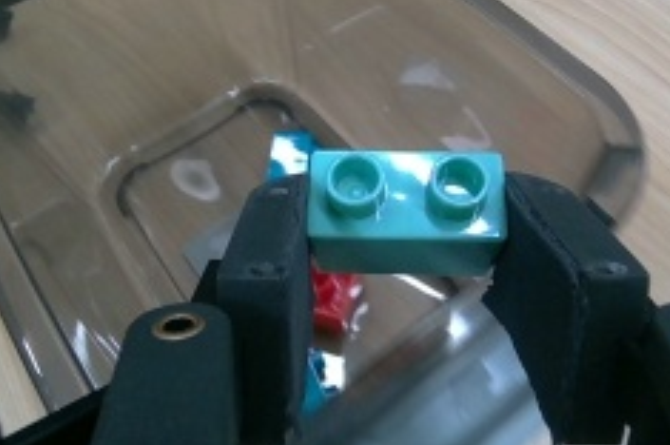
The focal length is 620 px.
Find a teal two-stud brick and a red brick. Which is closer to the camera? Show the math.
Teal two-stud brick: at (406, 212), depth ≈ 9.7 cm
Red brick: at (332, 300), depth ≈ 26.7 cm
Comparison: 9.7 < 26.7
Closer to the camera: teal two-stud brick
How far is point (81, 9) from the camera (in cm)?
27.5
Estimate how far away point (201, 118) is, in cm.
34.5
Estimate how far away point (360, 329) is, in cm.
27.3
